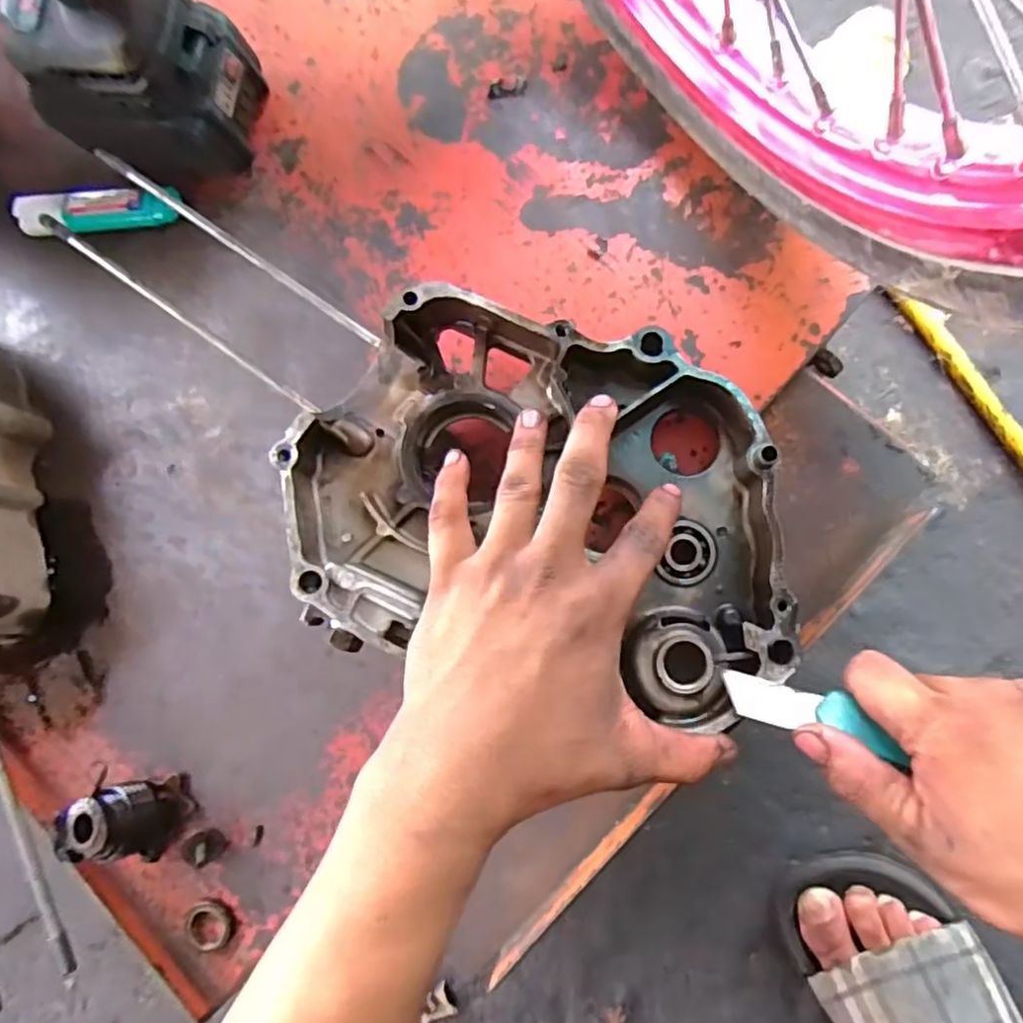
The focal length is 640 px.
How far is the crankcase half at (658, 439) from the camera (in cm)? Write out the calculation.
Edges: (268, 456), (776, 456)
Physical span ≈ 24.0 cm
Span in the image = 776 - 268 = 508 px
Depth = focal length * physical span / span in the image = 640 * 24.0 / 508 = 30.2 cm
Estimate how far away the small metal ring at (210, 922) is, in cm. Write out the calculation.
Edges: (209, 898), (209, 953)
Physical span ≈ 3.0 cm
Span in the image = 953 - 898 = 55 px
Depth = focal length * physical span / span in the image = 640 * 3.0 / 55 = 34.9 cm
